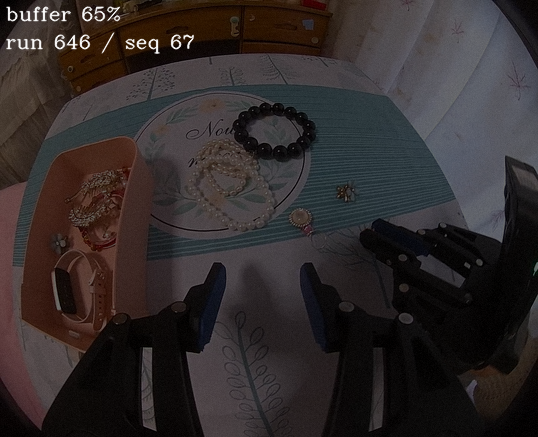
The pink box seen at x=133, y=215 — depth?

5 inches

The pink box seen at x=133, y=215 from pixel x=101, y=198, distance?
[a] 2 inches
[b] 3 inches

[b] 3 inches

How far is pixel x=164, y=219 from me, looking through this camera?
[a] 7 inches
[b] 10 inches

[a] 7 inches

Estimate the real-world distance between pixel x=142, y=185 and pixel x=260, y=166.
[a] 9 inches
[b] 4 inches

[b] 4 inches

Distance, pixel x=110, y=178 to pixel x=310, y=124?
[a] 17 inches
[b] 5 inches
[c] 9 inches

[c] 9 inches

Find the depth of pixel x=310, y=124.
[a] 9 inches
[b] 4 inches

[a] 9 inches

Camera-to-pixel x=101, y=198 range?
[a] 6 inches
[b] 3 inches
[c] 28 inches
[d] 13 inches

[a] 6 inches

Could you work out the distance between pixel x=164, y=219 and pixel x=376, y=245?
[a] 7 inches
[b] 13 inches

[a] 7 inches

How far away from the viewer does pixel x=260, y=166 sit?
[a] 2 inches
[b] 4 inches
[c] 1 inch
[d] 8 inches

[d] 8 inches

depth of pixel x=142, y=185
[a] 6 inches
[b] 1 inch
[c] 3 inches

[a] 6 inches

